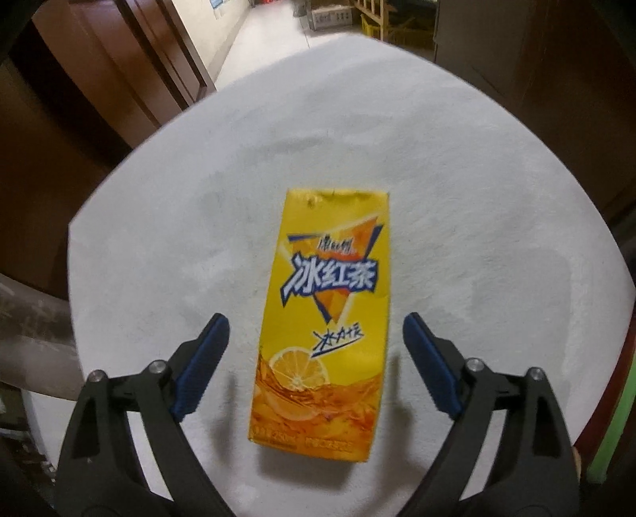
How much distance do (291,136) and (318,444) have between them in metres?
0.232

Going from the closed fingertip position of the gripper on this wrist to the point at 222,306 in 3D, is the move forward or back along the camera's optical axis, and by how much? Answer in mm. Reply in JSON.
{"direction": "forward", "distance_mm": 32}

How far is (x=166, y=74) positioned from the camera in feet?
1.548

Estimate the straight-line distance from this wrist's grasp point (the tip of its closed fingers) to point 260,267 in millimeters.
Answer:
62

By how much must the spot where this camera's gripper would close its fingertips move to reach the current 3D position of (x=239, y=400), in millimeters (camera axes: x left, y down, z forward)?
(54, 65, 7)

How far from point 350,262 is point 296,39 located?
1.856 m

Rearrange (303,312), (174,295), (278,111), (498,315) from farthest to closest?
1. (278,111)
2. (174,295)
3. (498,315)
4. (303,312)

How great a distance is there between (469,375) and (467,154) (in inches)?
7.54

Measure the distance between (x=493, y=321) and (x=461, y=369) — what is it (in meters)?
0.091

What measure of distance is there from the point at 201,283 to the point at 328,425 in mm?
134

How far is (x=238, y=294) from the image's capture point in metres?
0.163

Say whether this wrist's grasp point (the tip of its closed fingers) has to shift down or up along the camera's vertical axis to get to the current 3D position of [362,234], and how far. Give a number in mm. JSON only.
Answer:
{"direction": "up", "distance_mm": 44}

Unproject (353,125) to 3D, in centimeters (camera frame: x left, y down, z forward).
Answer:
(-3.2, -11.5, 20.5)

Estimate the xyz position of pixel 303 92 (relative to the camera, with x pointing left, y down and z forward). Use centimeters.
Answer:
(1.6, -17.8, 23.5)

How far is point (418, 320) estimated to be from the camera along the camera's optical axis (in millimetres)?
102

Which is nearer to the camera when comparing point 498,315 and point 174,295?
point 498,315

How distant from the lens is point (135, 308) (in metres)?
0.169

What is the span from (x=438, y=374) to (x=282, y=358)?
0.068 metres

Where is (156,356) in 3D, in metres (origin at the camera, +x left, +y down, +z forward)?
(0.131, 0.086, 0.152)

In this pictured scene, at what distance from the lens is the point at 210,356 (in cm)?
9.1

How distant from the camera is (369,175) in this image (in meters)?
0.183

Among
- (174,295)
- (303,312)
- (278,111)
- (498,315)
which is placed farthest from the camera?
(278,111)

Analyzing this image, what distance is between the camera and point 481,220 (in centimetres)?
15.7

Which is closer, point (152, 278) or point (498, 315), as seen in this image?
point (498, 315)

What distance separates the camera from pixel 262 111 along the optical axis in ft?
0.760

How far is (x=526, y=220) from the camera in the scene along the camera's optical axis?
0.494 ft
